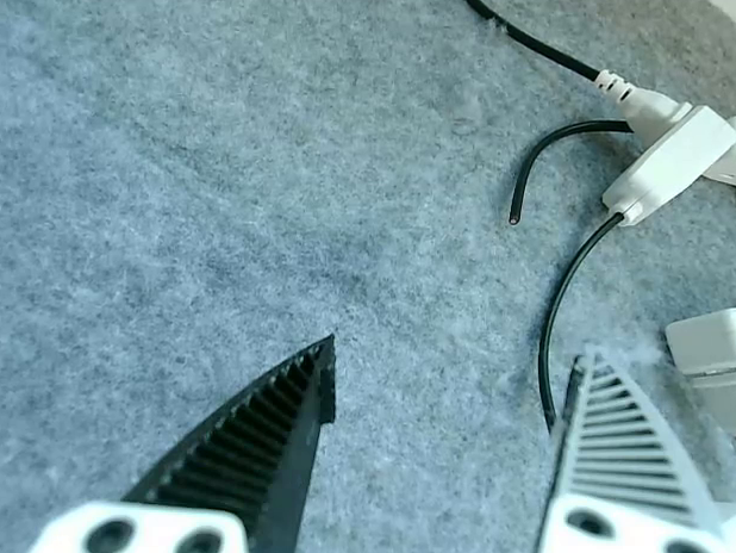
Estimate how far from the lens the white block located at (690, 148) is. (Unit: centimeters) Roughly 20.6 cm.
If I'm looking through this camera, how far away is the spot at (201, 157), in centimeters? It's roughly 17.2 cm from the lens.
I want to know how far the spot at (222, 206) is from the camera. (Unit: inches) About 6.6 in.
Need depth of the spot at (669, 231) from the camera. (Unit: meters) 0.236 m from the camera.
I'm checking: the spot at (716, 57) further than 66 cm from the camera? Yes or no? no
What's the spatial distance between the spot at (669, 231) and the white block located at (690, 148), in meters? Estimated: 0.043 m.
